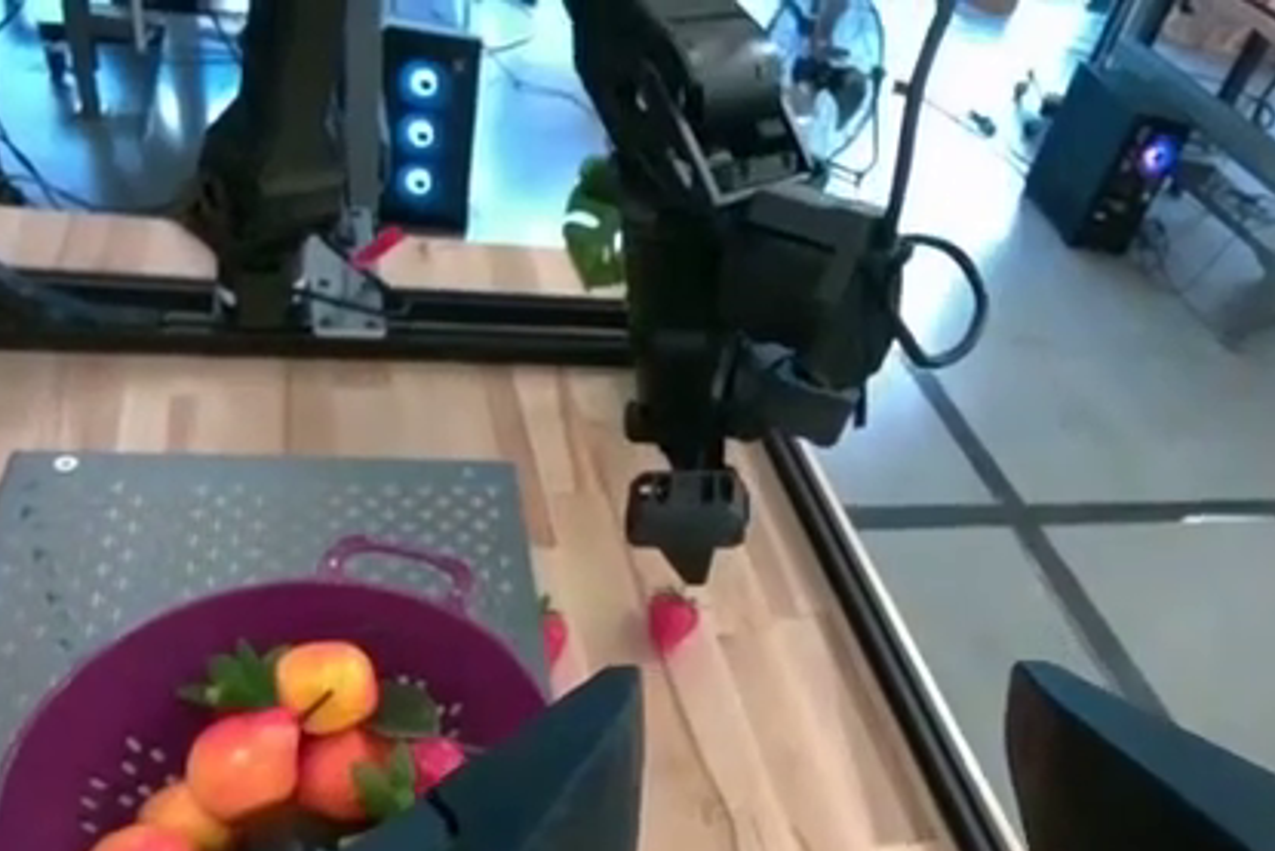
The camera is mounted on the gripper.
If the robot grabbed the orange-red fruit at (324,674) when it meant to grab the red strawberry at (674,612), did it err to the right or left?
Left
To place a cup beside the purple colander on the side away from the orange-red fruit at (324,674), should it go left or right of the purple colander in the image?
Left
If the red strawberry at (674,612) is pushed straight away from the purple colander, which way does the red strawberry at (674,612) slide in the image, right or left?
Right
